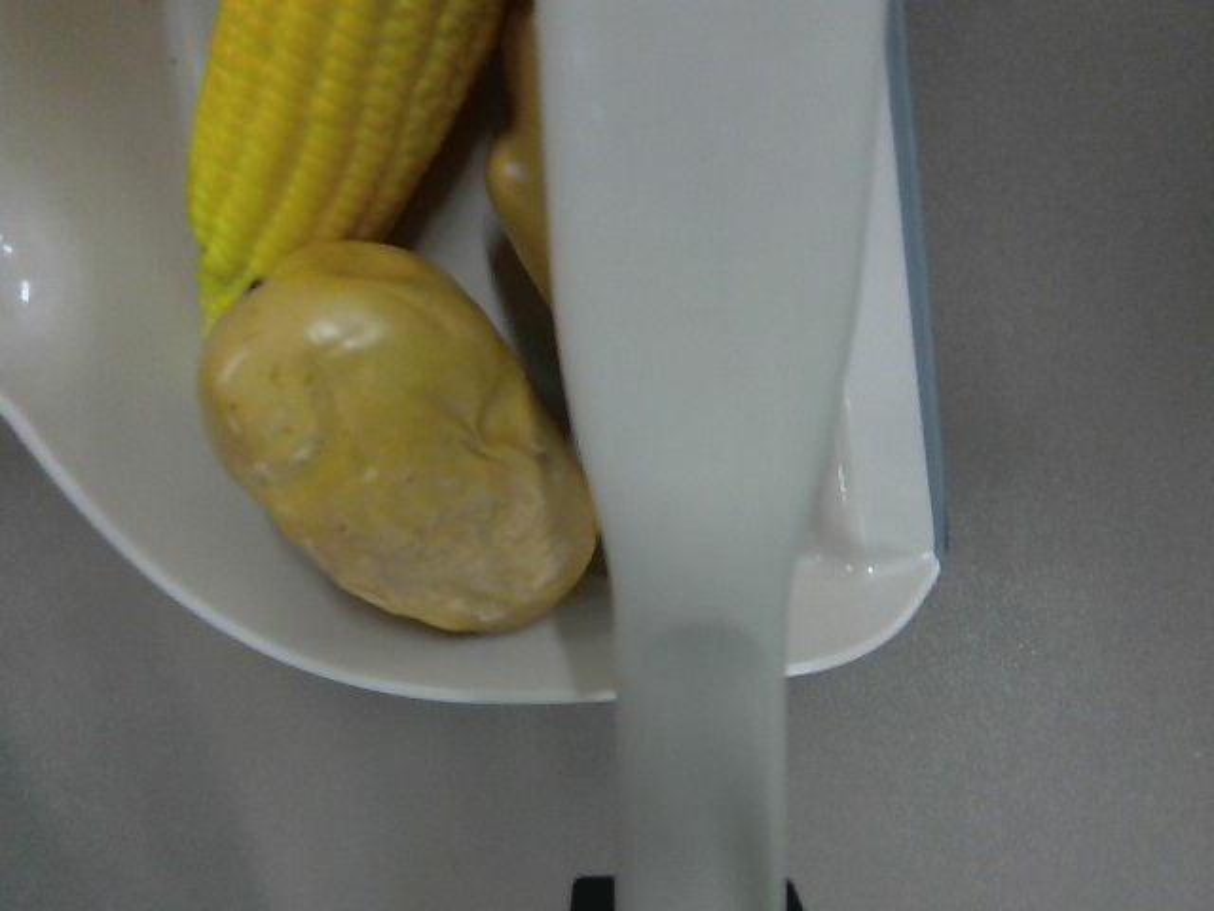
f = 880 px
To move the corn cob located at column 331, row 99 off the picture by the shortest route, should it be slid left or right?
left

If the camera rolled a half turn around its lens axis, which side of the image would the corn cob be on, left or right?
right

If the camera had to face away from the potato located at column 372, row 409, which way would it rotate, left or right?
right

